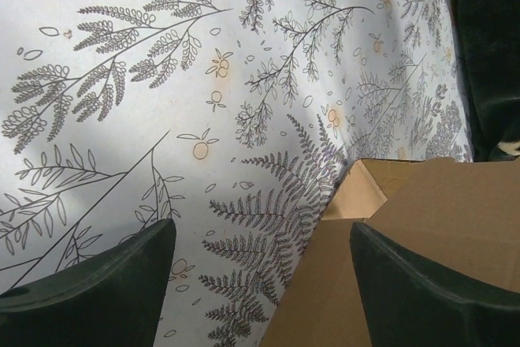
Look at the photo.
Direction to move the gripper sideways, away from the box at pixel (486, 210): left.
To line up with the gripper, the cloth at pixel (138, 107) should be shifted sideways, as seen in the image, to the right.
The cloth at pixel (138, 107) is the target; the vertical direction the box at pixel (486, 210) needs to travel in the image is up.
